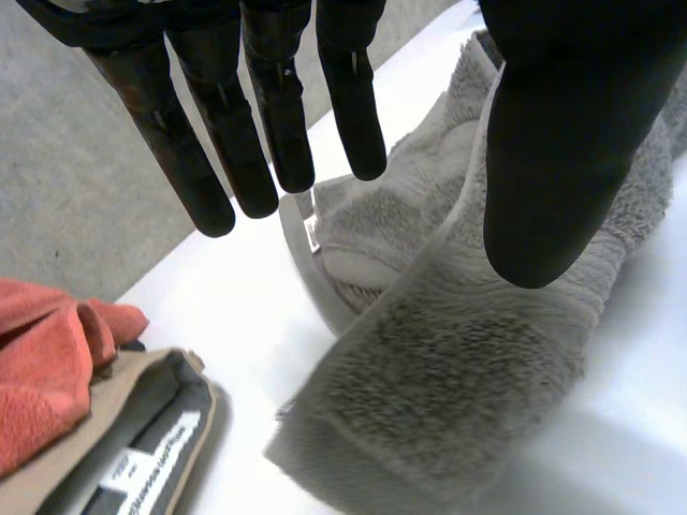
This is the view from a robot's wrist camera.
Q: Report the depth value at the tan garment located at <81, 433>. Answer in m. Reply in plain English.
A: Looking through the camera, the tan garment located at <81, 433> is about 0.211 m away.
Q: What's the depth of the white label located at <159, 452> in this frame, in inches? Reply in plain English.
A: Along the camera's viewing axis, the white label located at <159, 452> is 8.8 in out.
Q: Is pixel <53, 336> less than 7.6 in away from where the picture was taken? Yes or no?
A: No
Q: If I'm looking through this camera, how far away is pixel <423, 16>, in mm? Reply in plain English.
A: Measured from the camera, pixel <423, 16> is 851 mm away.
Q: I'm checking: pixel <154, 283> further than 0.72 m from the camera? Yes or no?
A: No
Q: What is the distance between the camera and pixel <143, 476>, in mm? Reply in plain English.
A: Pixel <143, 476> sits 213 mm from the camera.
